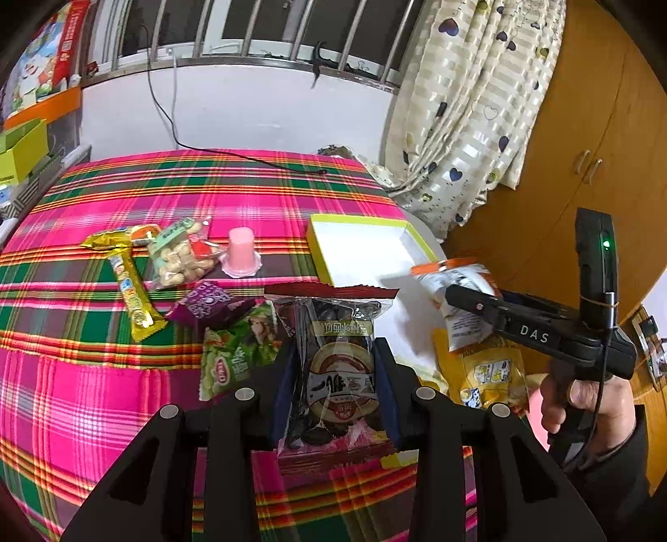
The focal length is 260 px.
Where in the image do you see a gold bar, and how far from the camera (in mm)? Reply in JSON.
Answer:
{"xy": [133, 292], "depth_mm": 181}

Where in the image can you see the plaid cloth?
[104, 375]

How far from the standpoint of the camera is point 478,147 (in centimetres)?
67.1

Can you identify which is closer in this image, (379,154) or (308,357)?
(308,357)

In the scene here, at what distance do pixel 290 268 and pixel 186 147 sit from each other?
637mm

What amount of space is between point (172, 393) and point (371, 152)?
0.847 metres

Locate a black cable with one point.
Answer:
[249,156]

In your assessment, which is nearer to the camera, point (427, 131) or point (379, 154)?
point (427, 131)

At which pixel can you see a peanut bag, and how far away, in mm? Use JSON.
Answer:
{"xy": [183, 254], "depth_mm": 207}

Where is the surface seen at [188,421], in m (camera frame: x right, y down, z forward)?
(-0.046, 0.046, 0.064)

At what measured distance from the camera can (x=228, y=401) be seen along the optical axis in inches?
2.88

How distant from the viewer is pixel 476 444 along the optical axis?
6.0cm

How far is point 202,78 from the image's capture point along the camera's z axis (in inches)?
18.61

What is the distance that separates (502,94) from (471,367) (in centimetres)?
84.1

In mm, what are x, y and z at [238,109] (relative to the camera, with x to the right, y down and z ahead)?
(-264, -486, 576)

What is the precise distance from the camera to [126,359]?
0.161 m

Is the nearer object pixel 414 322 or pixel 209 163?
pixel 414 322

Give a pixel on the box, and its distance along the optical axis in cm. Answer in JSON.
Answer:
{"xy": [358, 249], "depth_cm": 33.0}

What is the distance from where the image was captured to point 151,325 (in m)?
0.180

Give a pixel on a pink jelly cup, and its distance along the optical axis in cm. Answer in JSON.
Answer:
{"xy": [241, 249], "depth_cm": 24.4}

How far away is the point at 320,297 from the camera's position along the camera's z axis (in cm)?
11.4

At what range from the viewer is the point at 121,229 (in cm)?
25.3

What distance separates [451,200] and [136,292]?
946mm
